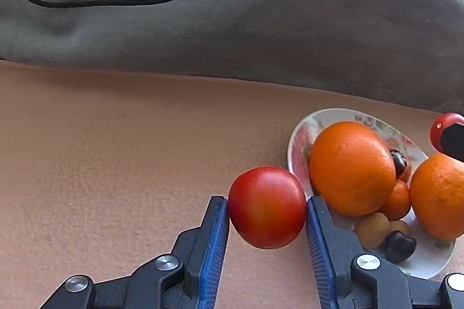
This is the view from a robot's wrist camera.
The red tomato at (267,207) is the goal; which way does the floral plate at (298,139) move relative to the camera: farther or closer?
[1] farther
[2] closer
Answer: [2] closer
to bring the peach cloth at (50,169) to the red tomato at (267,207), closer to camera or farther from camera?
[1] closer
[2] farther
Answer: [1] closer
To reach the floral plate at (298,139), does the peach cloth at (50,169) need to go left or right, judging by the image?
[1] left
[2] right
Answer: [2] right
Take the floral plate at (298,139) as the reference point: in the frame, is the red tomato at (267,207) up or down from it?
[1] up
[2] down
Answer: [2] down
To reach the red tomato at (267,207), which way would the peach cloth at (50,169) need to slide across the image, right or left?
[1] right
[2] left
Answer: [1] right
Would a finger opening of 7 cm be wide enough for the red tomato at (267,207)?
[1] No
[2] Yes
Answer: [2] Yes
